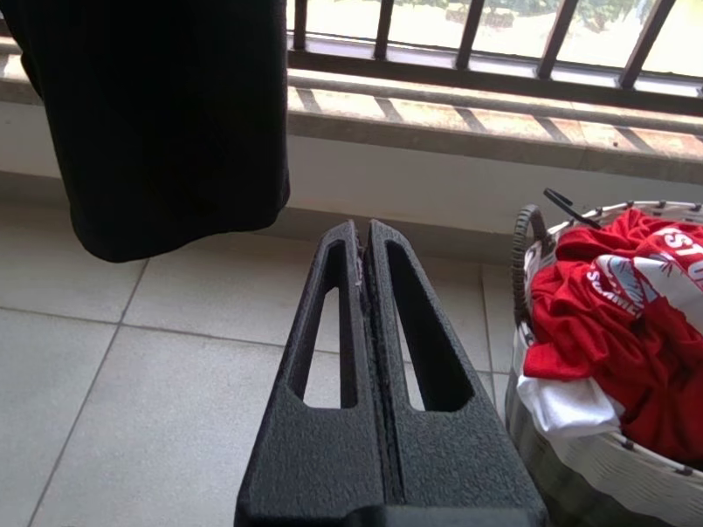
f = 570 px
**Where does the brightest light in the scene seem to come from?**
Outside, beyond the railing

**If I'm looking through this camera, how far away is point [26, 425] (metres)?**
Roughly 0.755 meters.

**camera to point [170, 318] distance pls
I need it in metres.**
Roughly 0.903 meters.

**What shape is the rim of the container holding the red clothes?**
Round

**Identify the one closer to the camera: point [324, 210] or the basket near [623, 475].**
The basket near [623, 475].

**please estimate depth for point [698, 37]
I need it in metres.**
Roughly 0.903 meters.

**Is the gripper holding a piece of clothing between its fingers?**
No, it's empty

